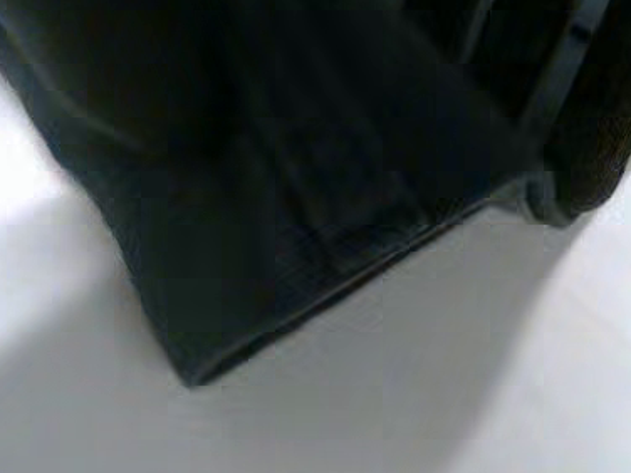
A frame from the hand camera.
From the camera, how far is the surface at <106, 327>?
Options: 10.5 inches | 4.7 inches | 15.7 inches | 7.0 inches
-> 4.7 inches
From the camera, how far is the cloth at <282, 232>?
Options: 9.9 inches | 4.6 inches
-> 4.6 inches
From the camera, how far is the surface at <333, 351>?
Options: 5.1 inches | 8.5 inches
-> 5.1 inches
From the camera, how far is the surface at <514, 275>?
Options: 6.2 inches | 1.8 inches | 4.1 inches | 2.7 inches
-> 6.2 inches
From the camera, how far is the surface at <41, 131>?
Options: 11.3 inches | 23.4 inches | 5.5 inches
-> 5.5 inches
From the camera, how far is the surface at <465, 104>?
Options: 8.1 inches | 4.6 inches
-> 4.6 inches
